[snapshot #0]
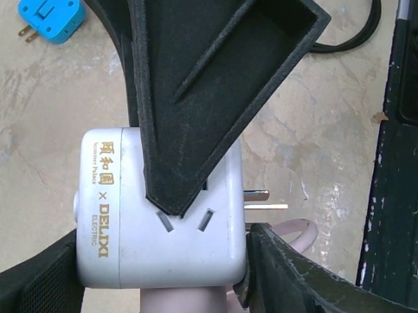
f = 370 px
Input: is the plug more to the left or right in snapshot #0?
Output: Left.
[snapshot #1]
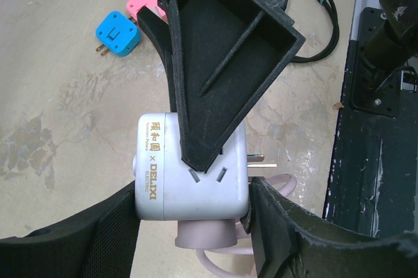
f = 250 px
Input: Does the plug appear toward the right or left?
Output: Left.
